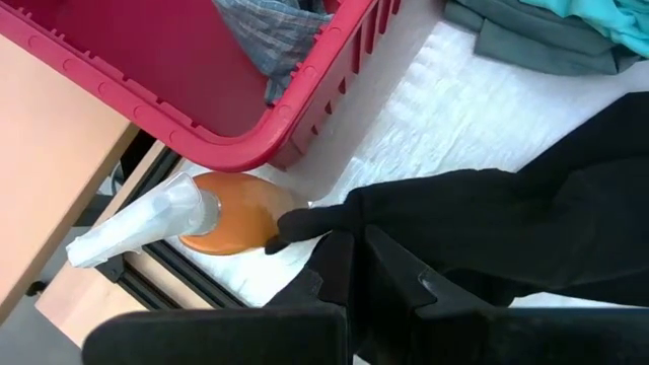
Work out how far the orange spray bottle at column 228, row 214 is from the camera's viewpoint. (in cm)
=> 24.9
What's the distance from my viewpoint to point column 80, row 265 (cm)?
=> 18.0
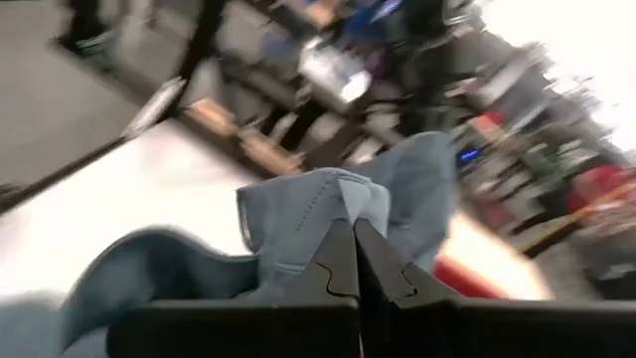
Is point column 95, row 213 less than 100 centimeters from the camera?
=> yes
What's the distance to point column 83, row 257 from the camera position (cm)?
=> 45.5
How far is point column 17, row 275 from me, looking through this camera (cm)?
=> 39.5
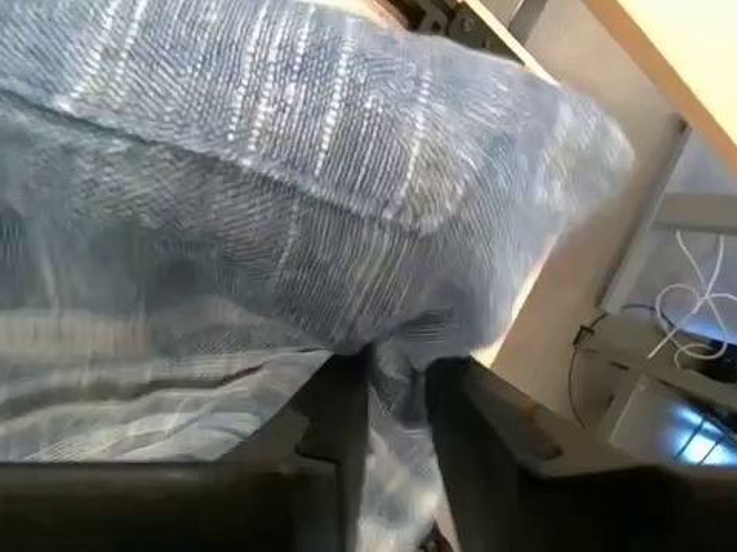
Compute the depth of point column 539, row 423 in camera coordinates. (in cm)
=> 6.9
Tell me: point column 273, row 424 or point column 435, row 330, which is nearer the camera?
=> point column 273, row 424
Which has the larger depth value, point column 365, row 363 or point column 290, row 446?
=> point column 365, row 363
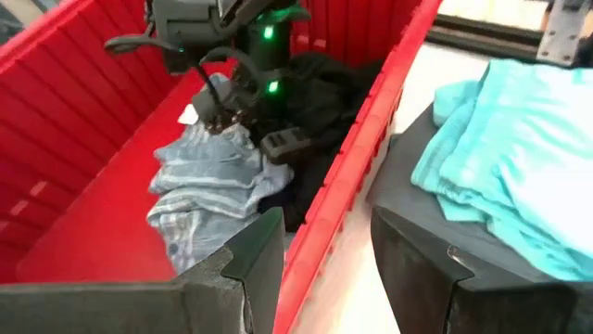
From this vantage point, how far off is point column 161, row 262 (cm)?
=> 40.9
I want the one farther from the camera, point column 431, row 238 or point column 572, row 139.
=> point column 572, row 139
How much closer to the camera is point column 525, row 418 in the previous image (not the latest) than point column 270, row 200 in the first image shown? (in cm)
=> 23.3
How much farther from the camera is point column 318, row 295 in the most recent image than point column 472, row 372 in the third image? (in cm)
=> 29.6
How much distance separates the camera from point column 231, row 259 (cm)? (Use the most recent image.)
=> 6.8
